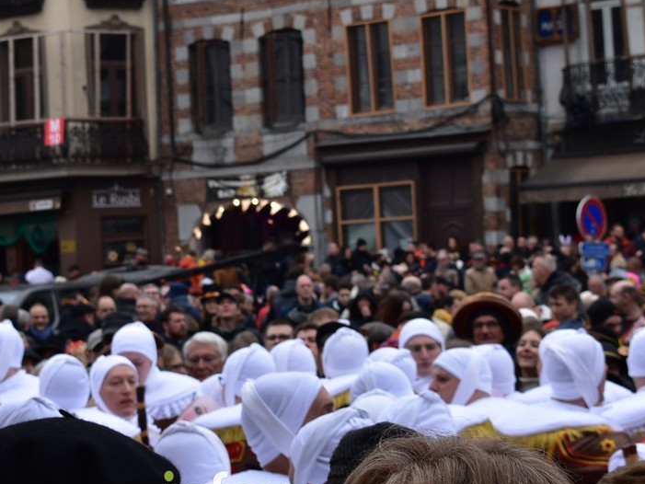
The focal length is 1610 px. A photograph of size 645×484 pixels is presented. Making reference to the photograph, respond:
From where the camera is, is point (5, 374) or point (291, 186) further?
point (291, 186)

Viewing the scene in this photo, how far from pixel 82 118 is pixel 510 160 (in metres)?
9.13

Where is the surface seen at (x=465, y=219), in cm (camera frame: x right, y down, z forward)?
(278, -44, 3157)

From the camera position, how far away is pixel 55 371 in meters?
8.40

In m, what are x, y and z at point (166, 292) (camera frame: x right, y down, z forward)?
(-2.07, 0.66, 21.22)

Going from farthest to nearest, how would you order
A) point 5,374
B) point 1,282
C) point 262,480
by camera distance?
point 1,282 > point 5,374 > point 262,480

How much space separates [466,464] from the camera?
2.57m

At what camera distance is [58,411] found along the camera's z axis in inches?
225

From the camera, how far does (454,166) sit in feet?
104

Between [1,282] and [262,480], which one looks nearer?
[262,480]

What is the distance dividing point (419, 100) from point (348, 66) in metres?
1.71

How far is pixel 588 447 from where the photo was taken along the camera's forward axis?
772 centimetres

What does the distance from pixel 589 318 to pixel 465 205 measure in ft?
61.8

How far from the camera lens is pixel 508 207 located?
31610mm

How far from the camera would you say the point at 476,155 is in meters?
31.6

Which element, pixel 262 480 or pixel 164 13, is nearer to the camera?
pixel 262 480

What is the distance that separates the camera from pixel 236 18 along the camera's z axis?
33.7m

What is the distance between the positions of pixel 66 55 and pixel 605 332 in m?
23.7

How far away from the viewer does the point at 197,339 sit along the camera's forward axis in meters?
11.4

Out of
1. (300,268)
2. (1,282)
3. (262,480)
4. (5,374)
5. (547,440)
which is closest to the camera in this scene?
(262,480)

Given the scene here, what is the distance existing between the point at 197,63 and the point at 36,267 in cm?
557

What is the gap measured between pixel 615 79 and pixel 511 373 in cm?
2326

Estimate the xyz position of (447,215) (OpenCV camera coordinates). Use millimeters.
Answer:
(2452, -516, 31737)
